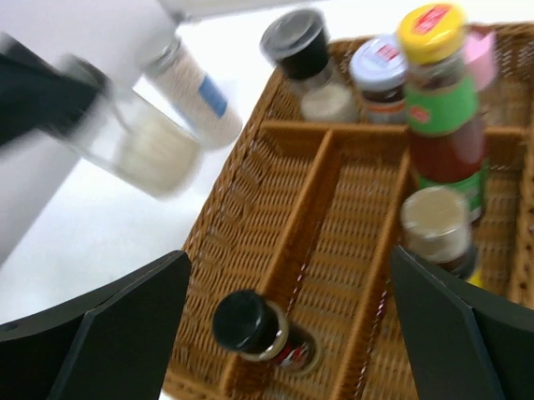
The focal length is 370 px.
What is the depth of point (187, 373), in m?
0.323
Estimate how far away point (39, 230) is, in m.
0.594
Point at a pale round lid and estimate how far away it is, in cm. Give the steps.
Location: (435, 217)
Opposite edges: (404, 228), (468, 221)
Apparent size = √((468 - 404)² + (228 - 221)²) = 64 px
Actual size ≈ 2.8 cm
Distance from the camera = focal length × actual size / apparent size = 370 × 2.8 / 64 = 16.2 cm
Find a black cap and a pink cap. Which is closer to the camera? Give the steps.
Black cap: pixel (244, 321), depth ≈ 23.3 cm
Pink cap: pixel (481, 63), depth ≈ 26.5 cm
Depths: 23.3 < 26.5
Closer to the camera: black cap
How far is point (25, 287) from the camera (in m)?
0.532
